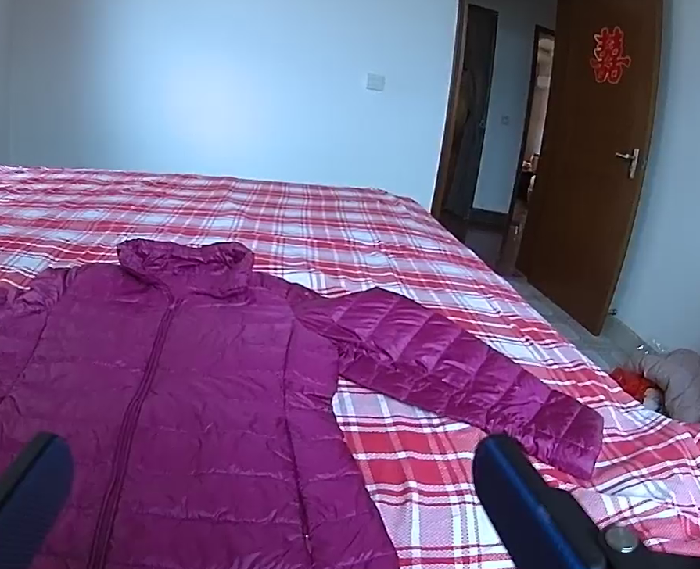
### Compute the depth difference, the spot at (285, 349) minus the spot at (362, 563). In inches, please. Don't use digits.
Nine inches.

### At what distance from the camera does the spot at (169, 294) appear? In inches, please. Don't use digits.
Twenty-four inches.

### Give the depth of the spot at (332, 166) relative to the camera. In inches, please. Don't use digits.
One hundred inches.

### Guess how far the spot at (77, 55) is from the lens. In inches, please. Don't use digits.
Seventy-nine inches.

### What's the depth to the spot at (150, 78)? In inches, please. Don't use digits.
Eighty-five inches.

### If you measured straight from the spot at (150, 78) to the spot at (365, 355) with a ruler, what would you get? In inches, please. Don't use digits.
Eighty-eight inches.

